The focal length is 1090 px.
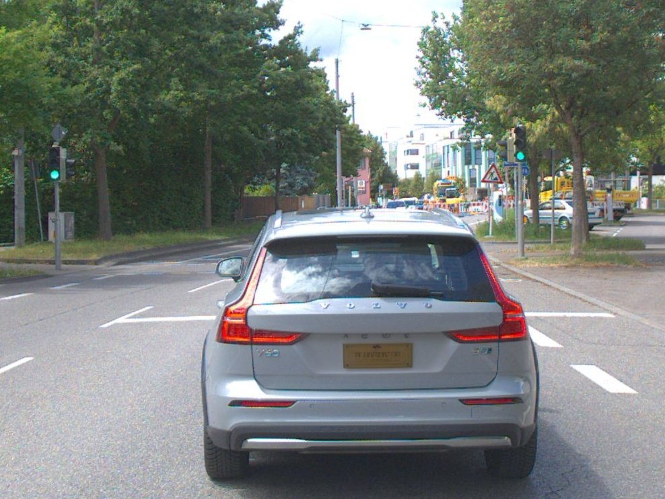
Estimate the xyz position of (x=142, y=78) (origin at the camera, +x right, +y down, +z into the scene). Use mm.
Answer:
(-5937, -5082, 33631)

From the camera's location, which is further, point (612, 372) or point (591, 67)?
point (591, 67)

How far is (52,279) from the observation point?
88.1 feet

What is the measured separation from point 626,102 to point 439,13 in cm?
1800

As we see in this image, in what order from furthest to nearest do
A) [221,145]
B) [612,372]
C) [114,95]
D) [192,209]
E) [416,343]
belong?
[192,209] → [221,145] → [114,95] → [612,372] → [416,343]

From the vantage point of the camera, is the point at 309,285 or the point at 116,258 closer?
the point at 309,285

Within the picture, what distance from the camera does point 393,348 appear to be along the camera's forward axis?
5427mm

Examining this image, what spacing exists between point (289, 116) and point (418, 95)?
773 centimetres

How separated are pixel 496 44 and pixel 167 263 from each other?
13.7 meters

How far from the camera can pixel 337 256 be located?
6.23 meters

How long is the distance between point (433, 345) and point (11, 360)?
754 cm

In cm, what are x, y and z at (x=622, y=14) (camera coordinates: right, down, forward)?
(596, -461, 2238)

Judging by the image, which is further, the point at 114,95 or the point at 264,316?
the point at 114,95

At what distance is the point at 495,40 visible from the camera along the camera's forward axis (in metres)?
23.6

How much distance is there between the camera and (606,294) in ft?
57.6

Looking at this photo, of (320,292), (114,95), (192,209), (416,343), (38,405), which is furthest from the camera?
(192,209)

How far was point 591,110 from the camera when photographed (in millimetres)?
25190

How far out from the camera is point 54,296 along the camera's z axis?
69.0 ft

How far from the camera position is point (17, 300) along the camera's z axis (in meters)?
20.2

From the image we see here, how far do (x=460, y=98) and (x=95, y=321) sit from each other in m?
25.4

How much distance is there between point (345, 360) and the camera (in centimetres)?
535

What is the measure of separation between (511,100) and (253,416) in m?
23.0

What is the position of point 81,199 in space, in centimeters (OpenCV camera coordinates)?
(-1076, -203, 4622)
